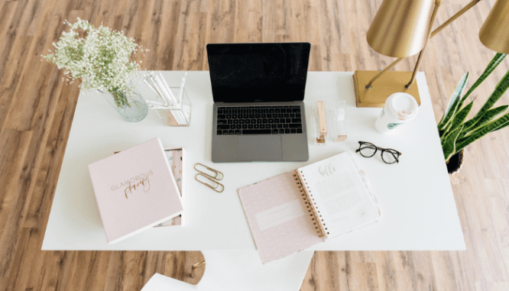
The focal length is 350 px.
the laptop at pixel (258, 102) z distance from camera: 1167 mm
the glass vase at pixel (128, 104) or the white flower bouquet at pixel (98, 59) farther away: the glass vase
range to the notebook page at pixel (278, 217): 1034 mm
real distance the open spiral notebook at pixel (309, 206) to the notebook page at pixel (278, 217): 96 mm
depth reading for the laptop keyboard at pixel (259, 120): 1136 mm
